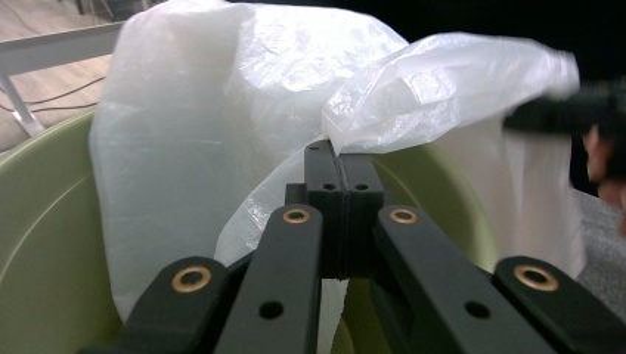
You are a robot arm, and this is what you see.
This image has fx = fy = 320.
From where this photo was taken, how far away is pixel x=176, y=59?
178 mm
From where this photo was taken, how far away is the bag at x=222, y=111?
184 mm
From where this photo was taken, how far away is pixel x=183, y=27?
179 mm
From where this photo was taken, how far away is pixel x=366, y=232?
89 mm
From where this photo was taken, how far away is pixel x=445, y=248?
66 mm
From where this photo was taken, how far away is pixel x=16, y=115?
1596 mm
